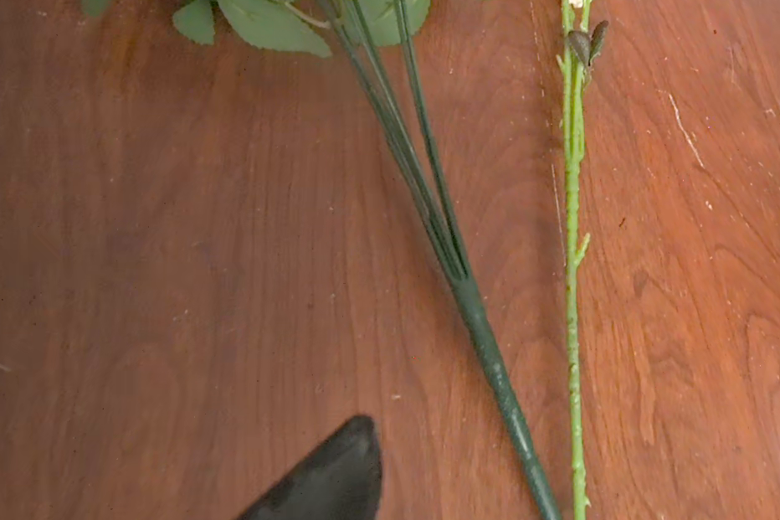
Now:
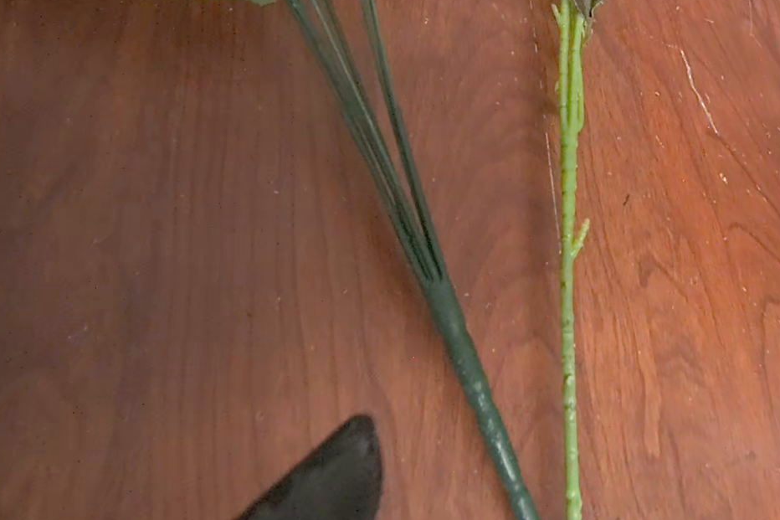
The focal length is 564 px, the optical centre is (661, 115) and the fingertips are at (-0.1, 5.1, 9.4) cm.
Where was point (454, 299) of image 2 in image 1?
[477, 295]
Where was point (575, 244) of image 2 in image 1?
[578, 254]
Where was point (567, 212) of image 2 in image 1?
[570, 228]
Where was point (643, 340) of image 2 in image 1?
[638, 343]
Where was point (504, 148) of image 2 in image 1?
[516, 176]
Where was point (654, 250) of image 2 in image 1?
[647, 266]
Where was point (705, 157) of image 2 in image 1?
[692, 187]
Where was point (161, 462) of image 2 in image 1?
[242, 420]
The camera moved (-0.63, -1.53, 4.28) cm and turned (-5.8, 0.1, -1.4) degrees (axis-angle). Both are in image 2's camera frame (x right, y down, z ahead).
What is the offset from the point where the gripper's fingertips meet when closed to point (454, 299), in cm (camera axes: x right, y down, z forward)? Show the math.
Same point in image 1: (477, 295)
Lens distortion: small
Corrected for the turn = (477, 295) rotated by (5.8, -0.1, 1.4) degrees = (477, 230)
Disparity in y = 230 - 299 = -69 px
Pixels from centre = 230 - 115 = 115 px
Depth = (focal length * move down - pixels from centre * move ahead) / disparity = (564 * (-1.53) - 115 * 4.28) / (-69) = (-862.92 - 492.2) / (-69) = -1355.12 / (-69) = 19.6 cm
Right of the camera ≈ -7.2 cm
Down from the camera ≈ 6.0 cm
Offset = (right, down, depth) - fingertips = (-7.2, 6.0, 19.6) - (-0.1, 5.1, 9.4) = (-7.1, 0.9, 10.2) cm
Is that point where the fingertips would close? no
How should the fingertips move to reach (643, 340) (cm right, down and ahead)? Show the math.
Same point in image 1: (638, 343)
Lens distortion: small
Corrected for the turn = (638, 343) rotated by (5.8, -0.1, 1.4) degrees = (633, 278)
Disparity in y = 278 - 340 = -62 px
Pixels from centre = 278 - 115 = 163 px
Depth = (focal length * move down - pixels from centre * move ahead) / disparity = (564 * (-1.53) - 163 * 4.28) / (-62) = (-862.92 - 697.64) / (-62) = -1560.56 / (-62) = 25.2 cm
Right of the camera ≈ -0.8 cm
Down from the camera ≈ 9.4 cm
Offset = (right, down, depth) - fingertips = (-0.8, 9.4, 25.2) - (-0.1, 5.1, 9.4) = (-0.7, 4.3, 15.8) cm
Is that point where the fingertips would close? no
